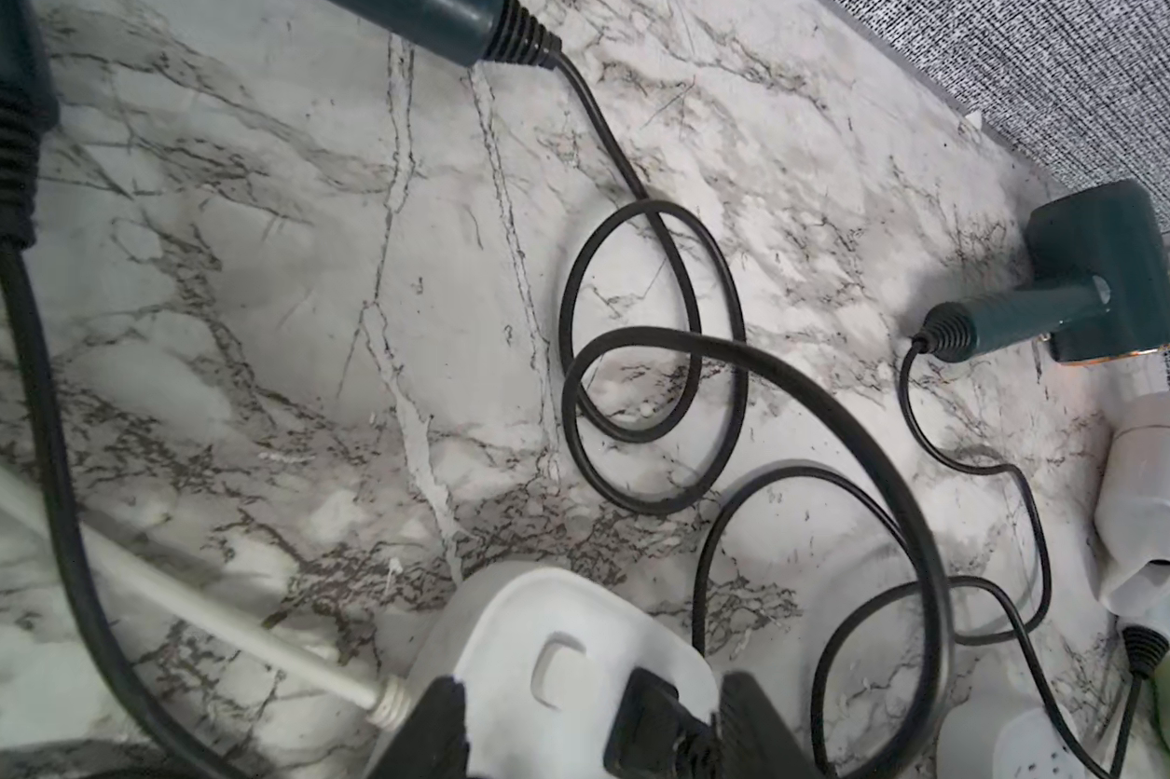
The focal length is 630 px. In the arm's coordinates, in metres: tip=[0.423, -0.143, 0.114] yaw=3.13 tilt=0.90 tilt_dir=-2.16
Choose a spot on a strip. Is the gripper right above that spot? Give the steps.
Strip: pixel (532, 610)
Spot straight below the gripper: (450, 648)
Error right in the image ≈ 0.018 m
Error up in the image ≈ 0.006 m
Image right, in the arm's axes = (cos(yaw), sin(yaw)) = (cos(3.13), sin(3.13)) = (-1.000, 0.012)
Image up, in the arm's axes = (-sin(yaw), cos(yaw)) = (-0.012, -1.000)
Move = error right × image right + error up × image up = 0.018 × (-1.000, 0.012) + 0.006 × (-0.012, -1.000) = (-0.018, -0.006) m
Goal = tip + move = (0.423, -0.143) + (-0.018, -0.006) = (0.405, -0.149) m
Length of the move = √((-0.018)² + (-0.006)²) = 0.019 m
Lined up (within 0.02 m)? 0.019 < 0.02, so yes
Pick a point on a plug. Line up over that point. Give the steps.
Plug: pixel (658, 731)
Spot straight below the gripper: (450, 648)
Error right in the image ≈ 0.043 m
Error up in the image ≈ -0.019 m
Image right, in the arm's axes = (cos(yaw), sin(yaw)) = (cos(3.13), sin(3.13)) = (-1.000, 0.012)
Image up, in the arm's axes = (-sin(yaw), cos(yaw)) = (-0.012, -1.000)
Move = error right × image right + error up × image up = 0.043 × (-1.000, 0.012) + (-0.019) × (-0.012, -1.000) = (-0.043, 0.020) m
Goal = tip + move = (0.423, -0.143) + (-0.043, 0.020) = (0.380, -0.123) m
Length of the move = √((-0.043)² + 0.020²) = 0.047 m
Already lined up (within 0.02 m)? 0.047 ≥ 0.02, so no
